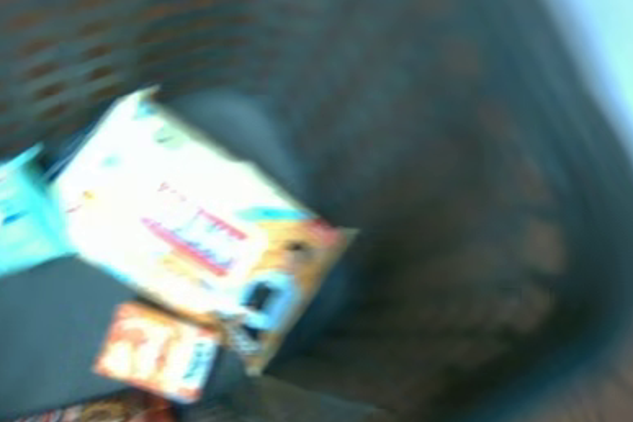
What would you say the width of the orange packet seen at column 161, row 349 is?
Options: 5.4 cm | 10.1 cm
Answer: 5.4 cm
How long is the orange packet seen at column 161, row 349 from one end to the other?
Options: 16.8 cm | 7.7 cm
Answer: 7.7 cm
Please identify which of the basket and the orange packet seen at column 161, row 349 is nearest the camera.
Options: the orange packet | the basket
Answer: the basket
